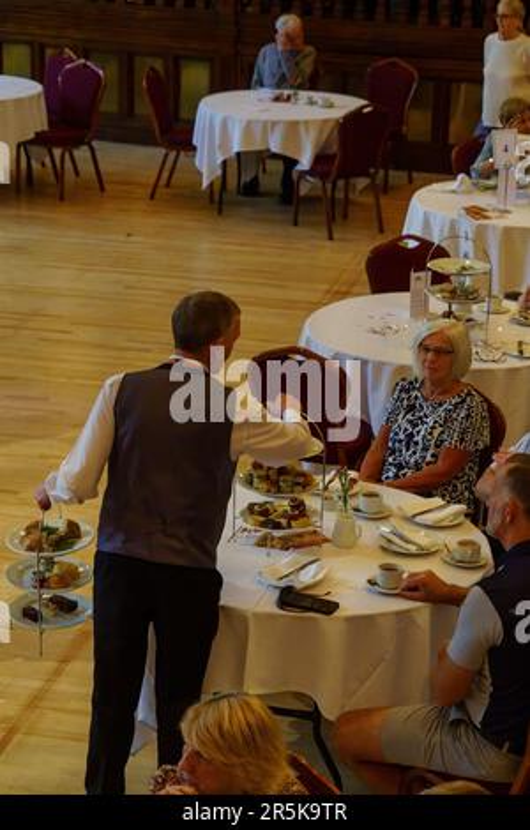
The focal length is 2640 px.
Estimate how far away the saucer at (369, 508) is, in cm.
812.4
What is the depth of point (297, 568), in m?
7.444
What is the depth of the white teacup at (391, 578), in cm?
728.4
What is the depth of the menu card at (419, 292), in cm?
1126.6
